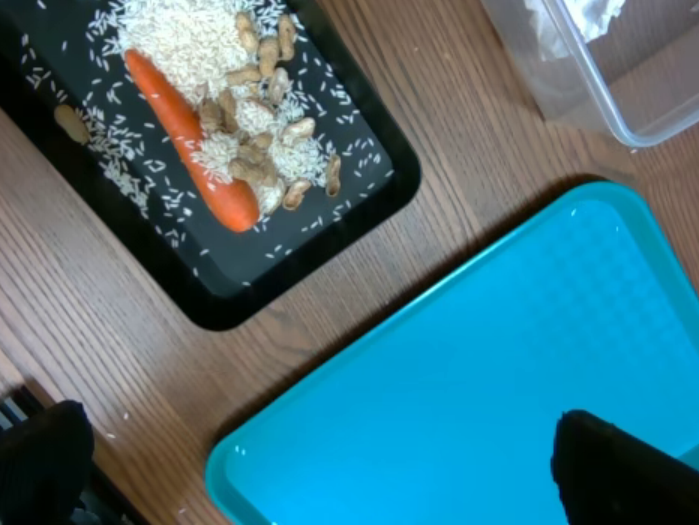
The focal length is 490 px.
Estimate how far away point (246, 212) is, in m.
0.331
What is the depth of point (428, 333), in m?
0.391
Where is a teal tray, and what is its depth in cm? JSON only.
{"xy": [564, 327], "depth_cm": 39.9}
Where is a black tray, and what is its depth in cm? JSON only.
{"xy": [224, 270], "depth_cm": 36.3}
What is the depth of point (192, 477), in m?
0.412
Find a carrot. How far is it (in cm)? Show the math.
Location: (230, 200)
Edge pixels: (124, 56), (251, 226)
Size in the image = √((251 − 124)² + (226 − 56)²) = 212 px
Actual size ≈ 13.5 cm
Distance = focal length × actual size / size in the image = 490 × 13.5 / 212 = 31.2 cm
